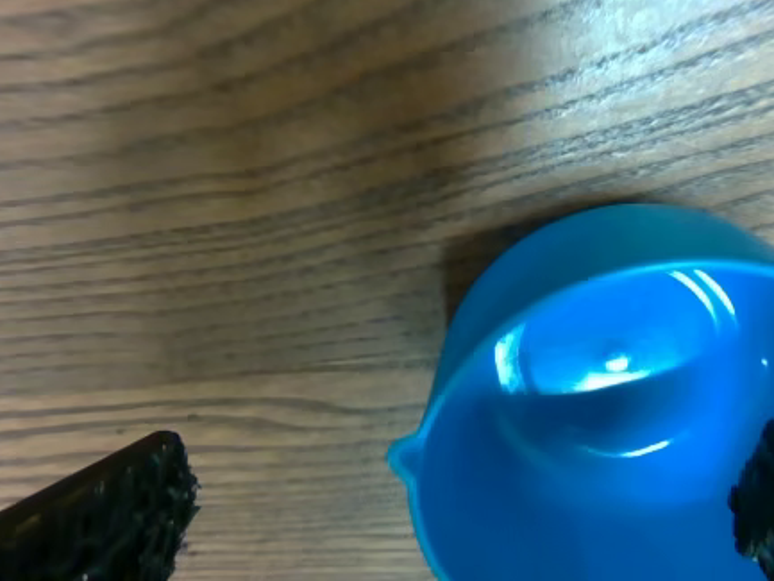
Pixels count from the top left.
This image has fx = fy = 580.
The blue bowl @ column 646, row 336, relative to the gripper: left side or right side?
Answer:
right
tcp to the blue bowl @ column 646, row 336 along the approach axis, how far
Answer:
~1.7in
